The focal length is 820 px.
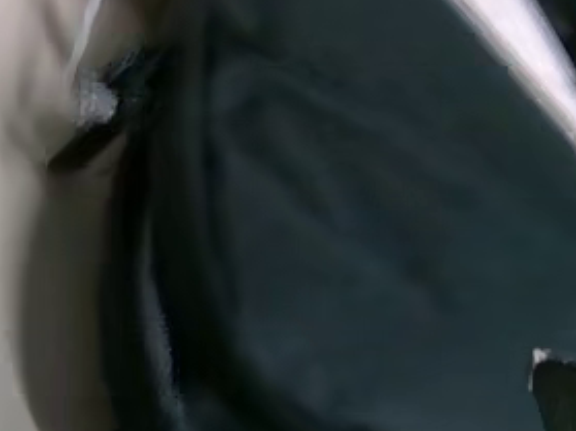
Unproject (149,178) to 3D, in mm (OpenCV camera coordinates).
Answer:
(-27, -7, 159)

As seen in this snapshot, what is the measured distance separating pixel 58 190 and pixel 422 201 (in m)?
0.084

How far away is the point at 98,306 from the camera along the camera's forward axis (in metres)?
0.153

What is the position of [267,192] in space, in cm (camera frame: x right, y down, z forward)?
(-0.4, -0.4, 15.5)

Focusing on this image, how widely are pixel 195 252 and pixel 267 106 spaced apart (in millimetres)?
42

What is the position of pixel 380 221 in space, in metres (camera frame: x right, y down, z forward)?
(0.019, 0.002, 0.178)

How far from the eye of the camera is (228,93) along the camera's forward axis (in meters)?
0.166

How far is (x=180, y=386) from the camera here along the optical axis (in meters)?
0.136

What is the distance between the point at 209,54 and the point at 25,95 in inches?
1.57

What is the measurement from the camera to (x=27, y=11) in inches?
7.37

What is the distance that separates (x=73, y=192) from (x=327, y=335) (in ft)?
0.198

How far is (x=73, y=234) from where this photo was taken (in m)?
0.158

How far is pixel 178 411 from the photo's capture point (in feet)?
0.439

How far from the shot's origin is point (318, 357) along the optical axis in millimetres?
144

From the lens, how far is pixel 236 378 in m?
0.134

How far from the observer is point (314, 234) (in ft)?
0.518
